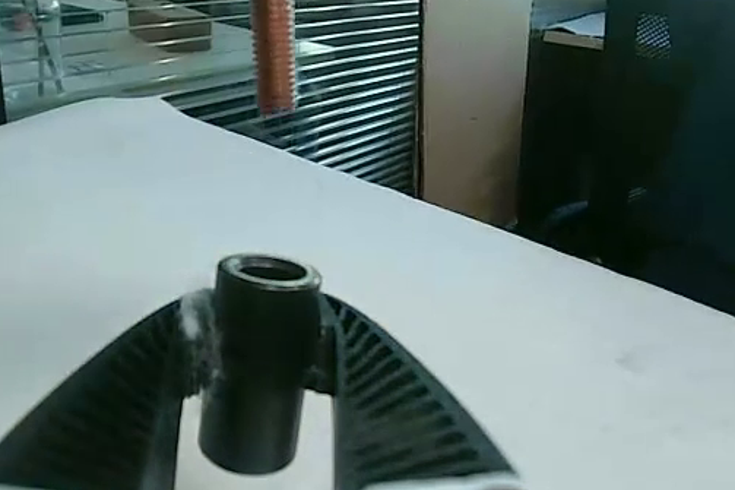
What's the actual width across the small rigid sleeve at (260, 353)?
Answer: 2.1 centimetres
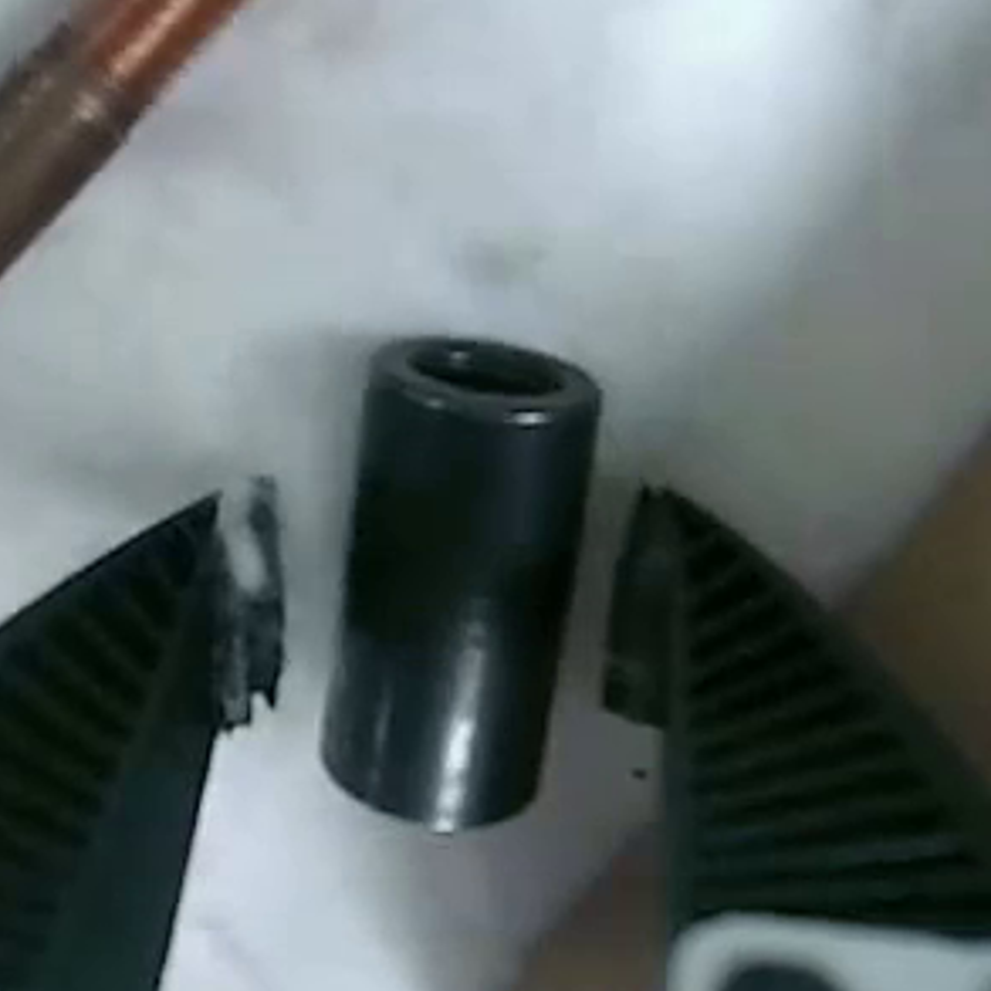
What's the actual width across the black sleeve at (461, 590)?
Answer: 1.8 centimetres
